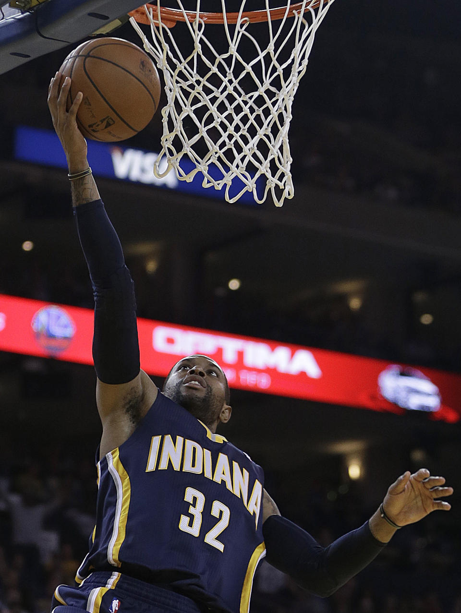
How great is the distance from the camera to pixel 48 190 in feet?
85.4

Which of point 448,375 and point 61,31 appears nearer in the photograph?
point 61,31

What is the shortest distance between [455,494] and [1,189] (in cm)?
1002

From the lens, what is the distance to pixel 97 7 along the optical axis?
488cm

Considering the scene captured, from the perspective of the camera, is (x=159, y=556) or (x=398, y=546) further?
(x=398, y=546)

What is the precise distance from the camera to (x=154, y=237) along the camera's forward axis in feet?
95.6

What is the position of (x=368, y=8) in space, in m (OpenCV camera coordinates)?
(2.13, -4.61, 26.76)

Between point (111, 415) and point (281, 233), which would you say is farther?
point (281, 233)

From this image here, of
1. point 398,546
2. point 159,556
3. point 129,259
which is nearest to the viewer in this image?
point 159,556

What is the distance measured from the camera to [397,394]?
26266 mm

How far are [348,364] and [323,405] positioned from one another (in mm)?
4451

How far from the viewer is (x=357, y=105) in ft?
101

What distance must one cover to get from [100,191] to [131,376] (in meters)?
20.0

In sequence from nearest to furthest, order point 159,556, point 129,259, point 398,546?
point 159,556 → point 398,546 → point 129,259

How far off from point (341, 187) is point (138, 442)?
23.2 meters

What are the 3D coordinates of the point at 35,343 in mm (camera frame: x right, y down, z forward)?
(-2388, 459, 21173)

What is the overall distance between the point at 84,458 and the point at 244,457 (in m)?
22.0

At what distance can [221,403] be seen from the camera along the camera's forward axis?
5.90 metres

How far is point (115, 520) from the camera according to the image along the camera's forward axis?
495 cm

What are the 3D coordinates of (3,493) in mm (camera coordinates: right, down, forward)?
(-2456, 2022, 18693)

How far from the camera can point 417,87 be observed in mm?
31840

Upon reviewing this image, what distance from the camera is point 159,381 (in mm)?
25639

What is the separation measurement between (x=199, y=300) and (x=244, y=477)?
22.4m
